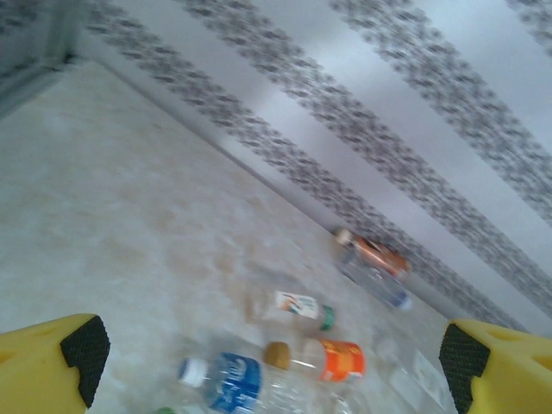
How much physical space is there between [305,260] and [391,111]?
0.964 ft

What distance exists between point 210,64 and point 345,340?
20.27 inches

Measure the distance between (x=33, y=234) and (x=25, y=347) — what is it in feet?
1.266

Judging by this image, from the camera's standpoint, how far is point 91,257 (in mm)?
413

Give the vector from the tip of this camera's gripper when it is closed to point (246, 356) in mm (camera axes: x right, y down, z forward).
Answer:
(-34, 170, 378)

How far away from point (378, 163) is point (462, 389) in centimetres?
53.8

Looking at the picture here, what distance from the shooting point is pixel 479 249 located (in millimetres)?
676

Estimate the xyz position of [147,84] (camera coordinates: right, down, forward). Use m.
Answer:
(-0.211, -0.214, 0.579)

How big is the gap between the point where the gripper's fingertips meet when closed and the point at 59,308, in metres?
0.367

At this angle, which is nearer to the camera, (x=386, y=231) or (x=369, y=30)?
(x=369, y=30)

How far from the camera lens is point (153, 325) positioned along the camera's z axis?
0.418 m

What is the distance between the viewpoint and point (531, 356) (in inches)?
2.73

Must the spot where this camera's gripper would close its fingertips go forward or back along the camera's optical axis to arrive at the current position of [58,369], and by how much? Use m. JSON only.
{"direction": "back", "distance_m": 0.019}

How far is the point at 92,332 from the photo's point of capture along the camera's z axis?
8.7 cm

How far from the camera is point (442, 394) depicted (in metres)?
0.600

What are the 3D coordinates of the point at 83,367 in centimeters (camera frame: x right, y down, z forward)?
(-4.7, 3.9, 8.4)

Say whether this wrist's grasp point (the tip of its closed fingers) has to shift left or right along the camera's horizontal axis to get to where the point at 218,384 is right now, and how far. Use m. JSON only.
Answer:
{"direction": "left", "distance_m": 0.059}

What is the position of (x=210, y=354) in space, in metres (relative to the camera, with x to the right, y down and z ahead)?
(-0.079, 0.189, 0.443)

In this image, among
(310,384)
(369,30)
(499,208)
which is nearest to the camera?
(369,30)

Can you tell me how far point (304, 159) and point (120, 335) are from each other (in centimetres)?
40.4

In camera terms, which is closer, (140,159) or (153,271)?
(153,271)

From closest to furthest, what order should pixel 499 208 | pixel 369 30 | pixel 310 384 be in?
pixel 369 30, pixel 310 384, pixel 499 208

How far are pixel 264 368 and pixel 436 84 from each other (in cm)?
47.0

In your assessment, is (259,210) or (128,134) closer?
(128,134)

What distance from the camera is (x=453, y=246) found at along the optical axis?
2.253ft

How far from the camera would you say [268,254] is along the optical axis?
0.584 meters

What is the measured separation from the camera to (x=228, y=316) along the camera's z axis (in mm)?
485
